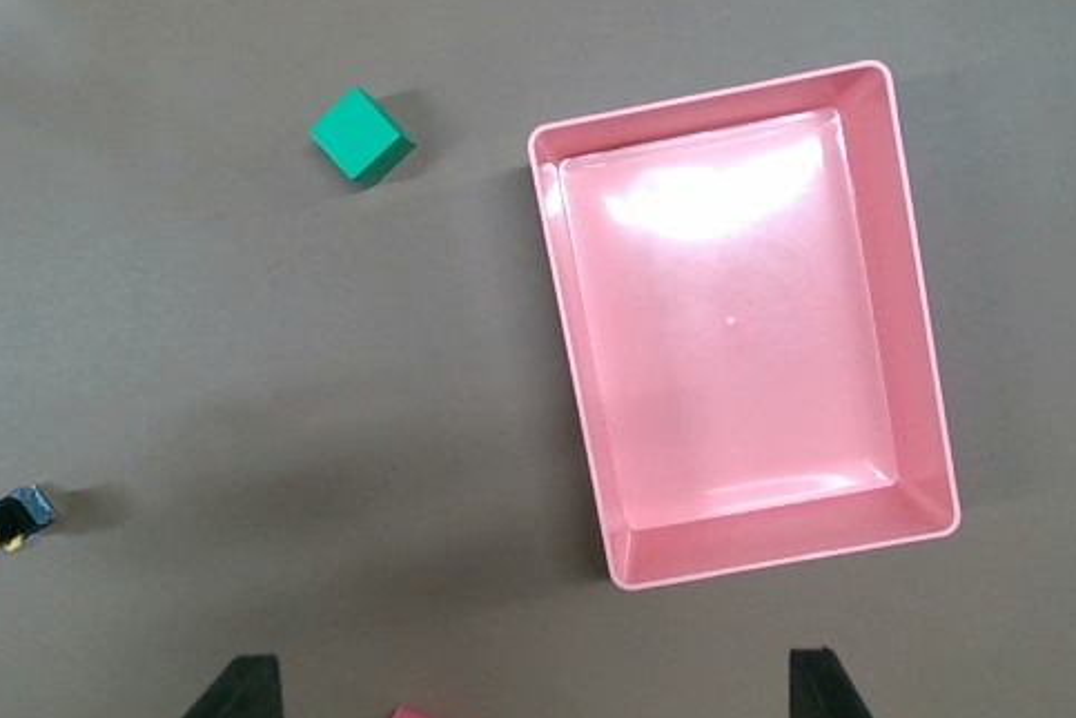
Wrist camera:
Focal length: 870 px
**Measured against the shiny pink plastic tray at x=734, y=255, does the green cube at x=357, y=134 sit left or right in the frame?**
Left.

**Do you think the green cube at x=357, y=134 is too wide for the gripper fingers if they open to 0.038 m? (yes/no)**
Yes.

**in the photo, does the shiny pink plastic tray at x=734, y=255 have to go down or up to get to the green cube at x=357, y=134?**
Up.

